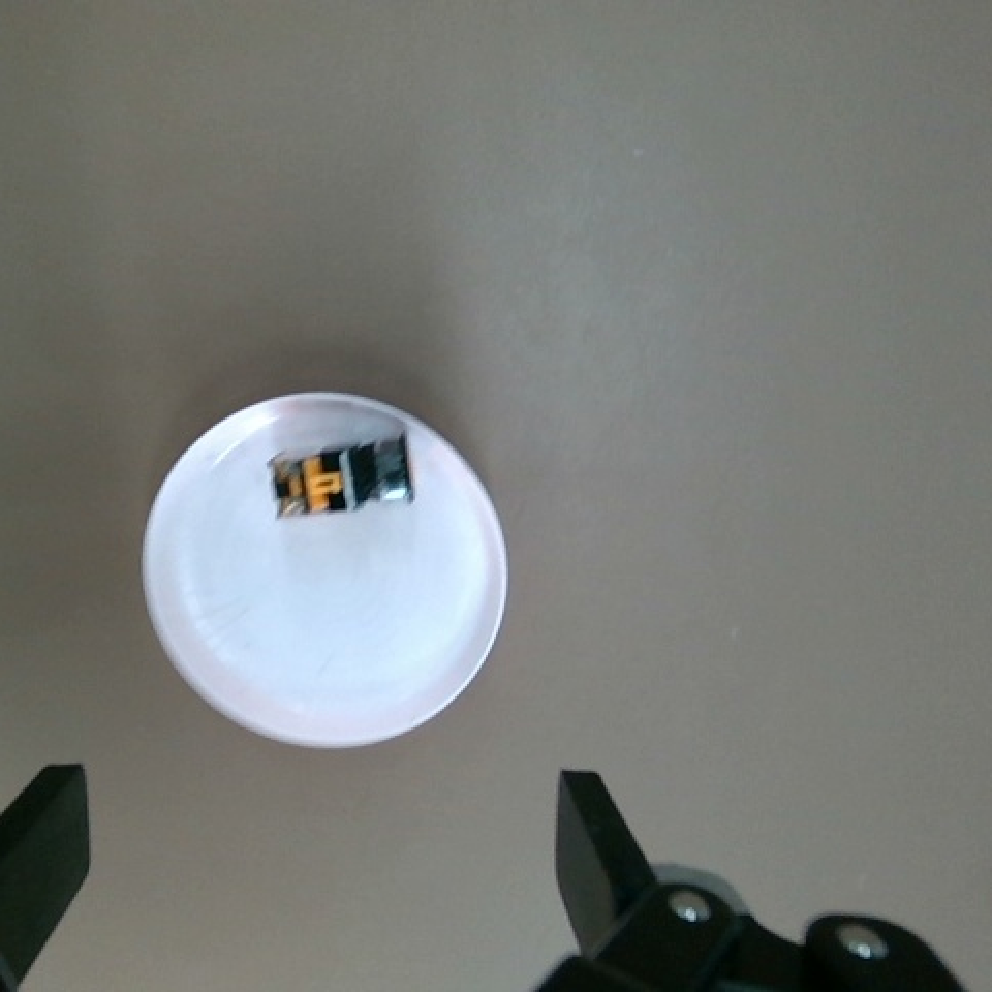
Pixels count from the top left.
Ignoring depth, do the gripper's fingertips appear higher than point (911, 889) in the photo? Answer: Yes.
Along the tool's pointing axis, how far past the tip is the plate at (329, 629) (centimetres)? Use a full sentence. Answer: The approach depth from the fingertips to the plate at (329, 629) is about 24.9 cm.
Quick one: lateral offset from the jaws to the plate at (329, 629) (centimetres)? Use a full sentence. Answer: Lining my fingers up with the plate at (329, 629) takes a sideways move of 1.5 cm left.
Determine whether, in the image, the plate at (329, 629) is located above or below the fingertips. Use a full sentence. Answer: The plate at (329, 629) appears above the fingertips in the image.
